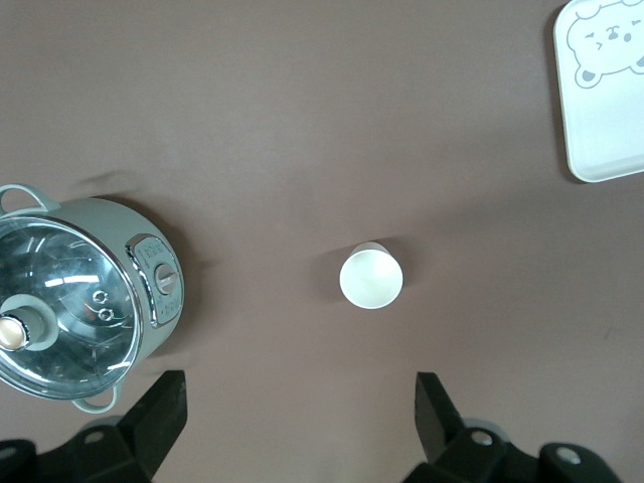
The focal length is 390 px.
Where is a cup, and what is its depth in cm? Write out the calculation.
Location: (369, 274)
Edges: (349, 257), (392, 300)
Span in pixels = sqrt((392 - 349)**2 + (300 - 257)**2) = 61 px
Real span ~ 7.6 cm
Depth = focal length * real span / span in pixels = 390 * 7.6 / 61 = 48.6 cm
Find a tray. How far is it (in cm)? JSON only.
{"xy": [598, 34], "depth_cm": 46.6}
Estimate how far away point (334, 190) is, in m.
0.54
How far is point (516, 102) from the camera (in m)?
0.49
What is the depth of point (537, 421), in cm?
59.9
